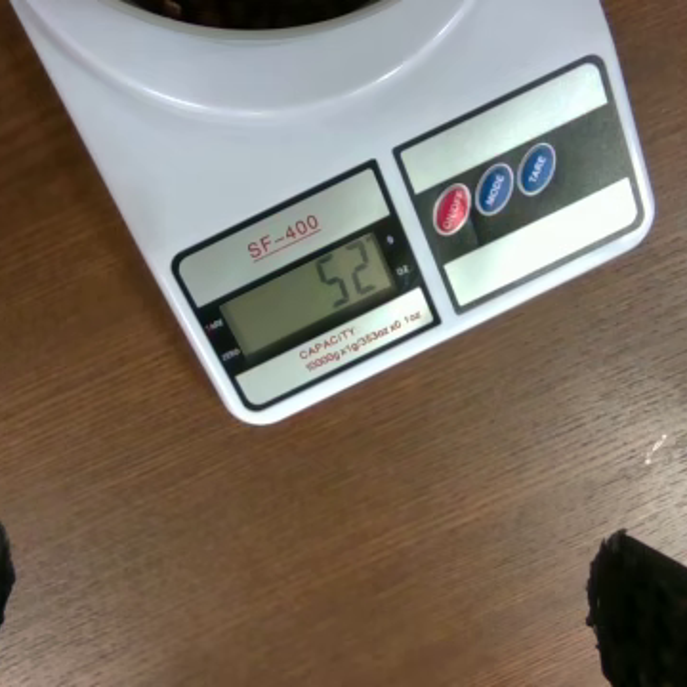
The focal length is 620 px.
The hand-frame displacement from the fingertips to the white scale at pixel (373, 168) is 0.7 in right, 1.5 in up and 4.5 in forward.
